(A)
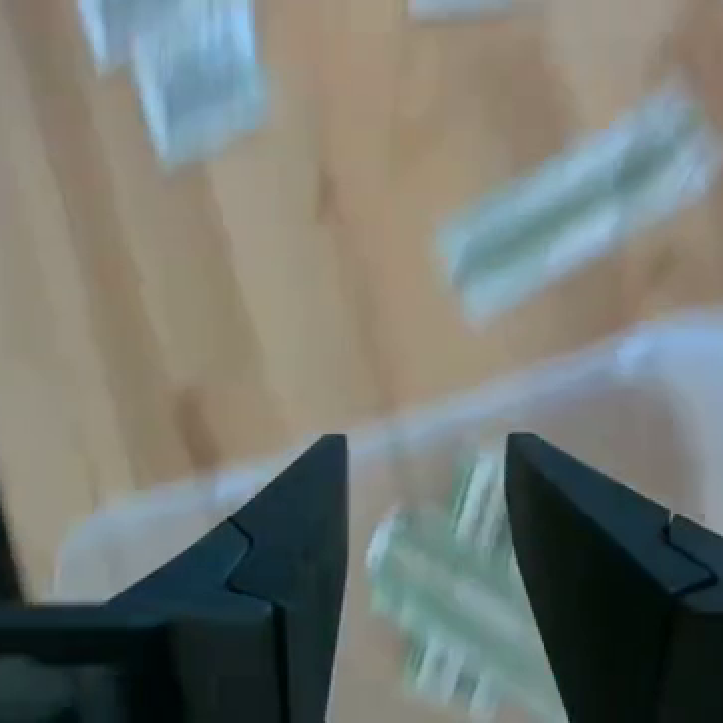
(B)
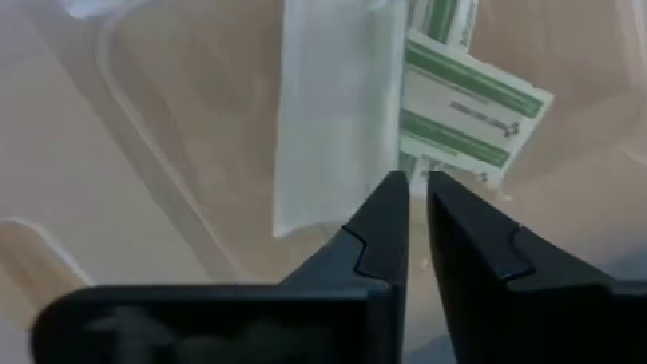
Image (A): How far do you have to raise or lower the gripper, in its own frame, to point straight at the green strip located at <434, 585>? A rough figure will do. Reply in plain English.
Roughly 96 millimetres down.
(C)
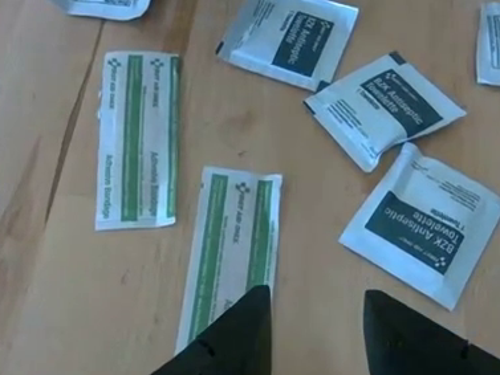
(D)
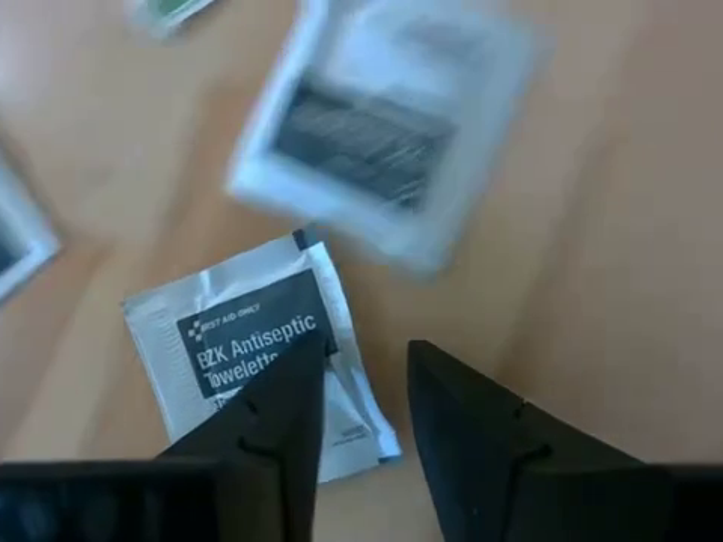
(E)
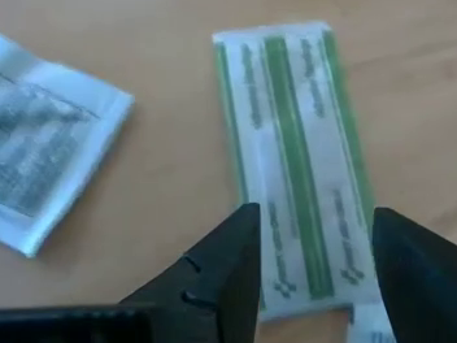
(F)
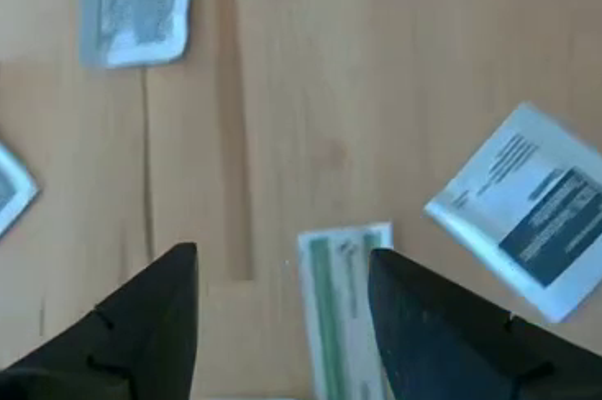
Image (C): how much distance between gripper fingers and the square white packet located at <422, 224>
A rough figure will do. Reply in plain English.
87 millimetres from the fingertips.
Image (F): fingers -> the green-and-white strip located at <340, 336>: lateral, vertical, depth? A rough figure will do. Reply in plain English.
26 millimetres right, 66 millimetres down and 66 millimetres forward, relative to the hand.
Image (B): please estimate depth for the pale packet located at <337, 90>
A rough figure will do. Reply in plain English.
Estimated at 133 millimetres.
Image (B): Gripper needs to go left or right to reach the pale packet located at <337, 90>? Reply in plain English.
Left.
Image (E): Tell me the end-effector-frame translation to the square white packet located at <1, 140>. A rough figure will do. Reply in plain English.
Looks like 94 millimetres left, 16 millimetres up and 20 millimetres forward.
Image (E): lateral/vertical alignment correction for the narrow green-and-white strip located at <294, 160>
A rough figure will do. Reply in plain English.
Move 7 millimetres left and 8 millimetres up.
